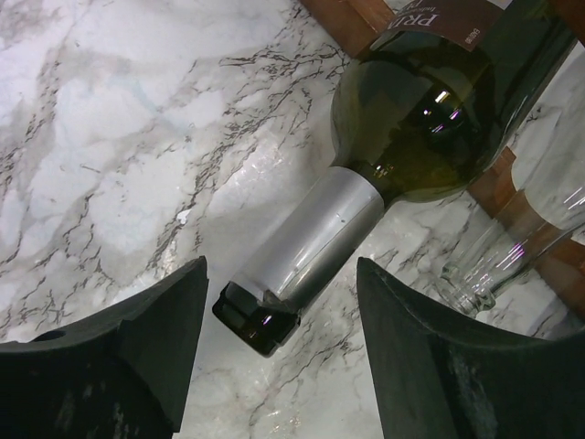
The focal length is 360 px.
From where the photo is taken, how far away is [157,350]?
0.318ft

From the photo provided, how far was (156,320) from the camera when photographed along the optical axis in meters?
0.096

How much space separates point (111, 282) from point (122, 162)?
68 millimetres

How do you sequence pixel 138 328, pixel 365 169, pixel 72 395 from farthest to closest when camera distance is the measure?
pixel 365 169
pixel 138 328
pixel 72 395

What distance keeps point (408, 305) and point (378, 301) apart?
18 millimetres

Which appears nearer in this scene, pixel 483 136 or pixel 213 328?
pixel 483 136

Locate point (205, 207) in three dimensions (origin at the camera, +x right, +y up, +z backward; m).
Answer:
(-0.052, 0.009, -0.208)

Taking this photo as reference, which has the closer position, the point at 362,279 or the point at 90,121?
the point at 362,279

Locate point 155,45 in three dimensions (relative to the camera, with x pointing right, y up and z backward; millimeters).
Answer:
(-80, 102, -205)

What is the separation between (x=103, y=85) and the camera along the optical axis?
0.200 meters

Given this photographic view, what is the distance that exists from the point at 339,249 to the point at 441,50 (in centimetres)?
8.0

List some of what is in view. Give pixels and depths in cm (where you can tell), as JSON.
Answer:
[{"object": "clear glass", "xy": [494, 251]}, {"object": "dark green wine bottle", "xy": [425, 110], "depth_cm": 12.8}]

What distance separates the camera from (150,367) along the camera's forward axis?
92mm

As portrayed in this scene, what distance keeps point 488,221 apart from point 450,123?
0.132m

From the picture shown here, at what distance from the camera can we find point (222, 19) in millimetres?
210

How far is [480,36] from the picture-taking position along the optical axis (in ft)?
0.415

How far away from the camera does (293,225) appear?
0.416 feet

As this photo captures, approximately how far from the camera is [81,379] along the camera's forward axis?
63mm
